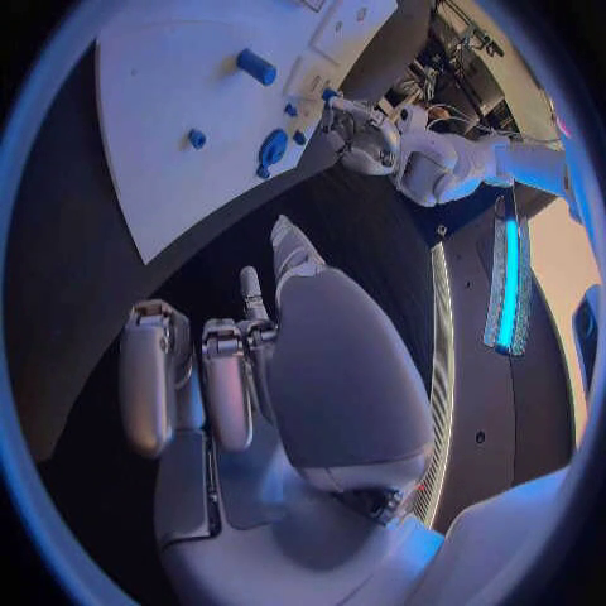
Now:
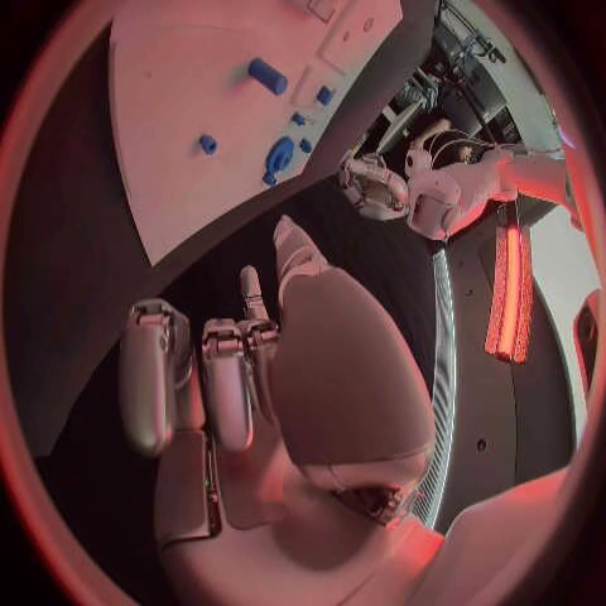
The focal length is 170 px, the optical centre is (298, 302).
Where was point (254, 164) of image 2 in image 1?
[246, 158]
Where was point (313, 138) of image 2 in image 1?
[308, 130]
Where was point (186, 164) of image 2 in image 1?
[174, 160]
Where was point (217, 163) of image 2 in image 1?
[207, 157]
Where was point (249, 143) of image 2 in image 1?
[240, 136]
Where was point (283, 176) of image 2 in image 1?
[277, 169]
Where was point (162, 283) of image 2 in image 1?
[155, 282]
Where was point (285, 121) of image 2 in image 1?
[278, 113]
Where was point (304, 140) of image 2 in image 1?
[298, 132]
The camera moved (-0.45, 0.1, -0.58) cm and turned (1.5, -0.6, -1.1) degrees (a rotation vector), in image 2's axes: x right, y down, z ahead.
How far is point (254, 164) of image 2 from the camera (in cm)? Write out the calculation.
Same point in image 1: (246, 158)
Lens distortion: too large to triangulate
Estimated depth ≈ 23.3 cm
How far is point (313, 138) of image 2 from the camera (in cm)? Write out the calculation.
Same point in image 1: (308, 130)
Lens distortion: small
With the camera's turn undone = (308, 130) rotated by (-1.5, 0.6, 1.1) degrees = (313, 139)
Shift in y = 139 - 138 = 1 px, too small to triangulate
Estimated depth ≈ 30.7 cm
